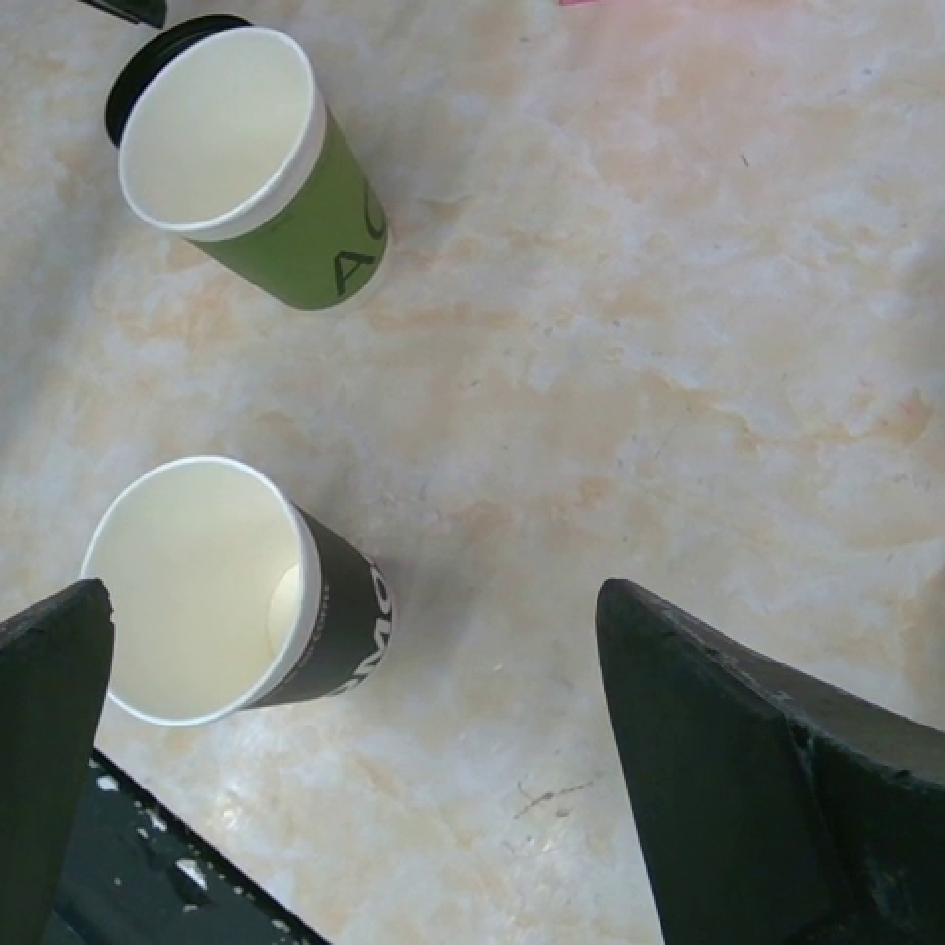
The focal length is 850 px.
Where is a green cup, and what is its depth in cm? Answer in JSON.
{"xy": [256, 217], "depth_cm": 31.7}
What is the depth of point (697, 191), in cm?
35.7
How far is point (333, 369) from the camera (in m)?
0.407
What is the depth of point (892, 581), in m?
0.292
